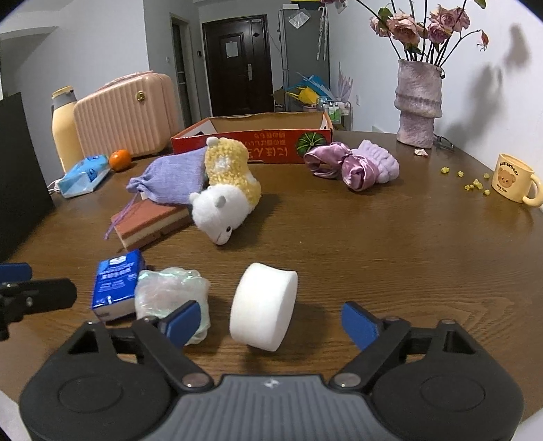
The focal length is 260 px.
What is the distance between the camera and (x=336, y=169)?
0.416 metres

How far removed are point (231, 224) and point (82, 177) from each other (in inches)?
18.10

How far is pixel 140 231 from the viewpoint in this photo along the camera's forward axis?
29.4 centimetres

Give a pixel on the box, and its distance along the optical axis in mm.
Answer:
(252, 140), 484 mm

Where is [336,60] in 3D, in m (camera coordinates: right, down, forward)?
(0.670, -1.692, 2.271)

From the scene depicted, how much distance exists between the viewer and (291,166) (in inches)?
19.29

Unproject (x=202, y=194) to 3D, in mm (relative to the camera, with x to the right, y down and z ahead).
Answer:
(-76, -30, 279)

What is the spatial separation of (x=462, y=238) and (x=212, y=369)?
329 millimetres

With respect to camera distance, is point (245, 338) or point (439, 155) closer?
point (245, 338)

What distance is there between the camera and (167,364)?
2.30 inches

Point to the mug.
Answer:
[514,182]

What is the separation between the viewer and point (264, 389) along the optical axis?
0.050 metres

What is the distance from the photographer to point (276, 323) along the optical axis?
0.151m

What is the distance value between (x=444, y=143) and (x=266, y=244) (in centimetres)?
66.3

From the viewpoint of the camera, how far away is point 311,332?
19.2cm

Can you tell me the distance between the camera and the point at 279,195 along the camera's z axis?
392mm

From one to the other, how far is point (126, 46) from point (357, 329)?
327.5cm

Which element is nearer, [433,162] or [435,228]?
[435,228]

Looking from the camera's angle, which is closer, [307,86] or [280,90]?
[307,86]
